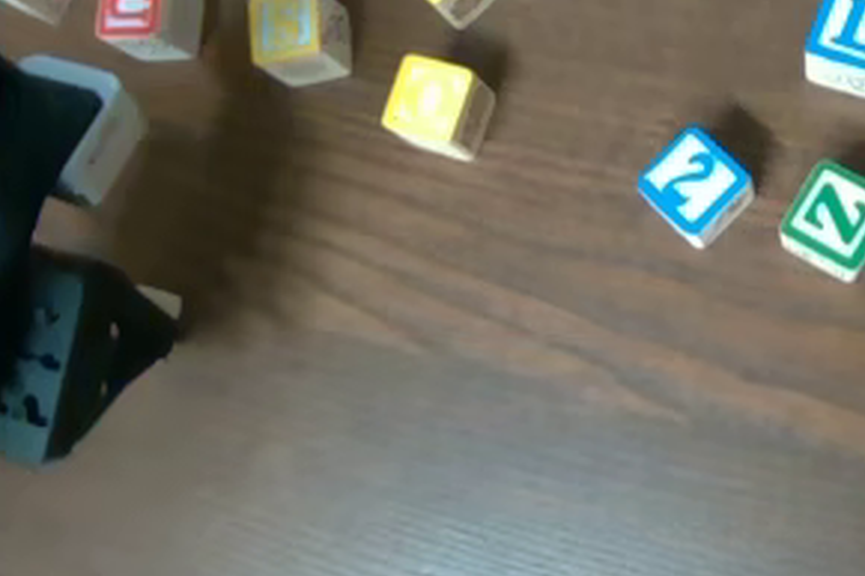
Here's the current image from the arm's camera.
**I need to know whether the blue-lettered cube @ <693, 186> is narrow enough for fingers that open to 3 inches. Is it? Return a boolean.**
true

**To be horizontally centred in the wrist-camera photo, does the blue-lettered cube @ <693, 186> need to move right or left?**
left

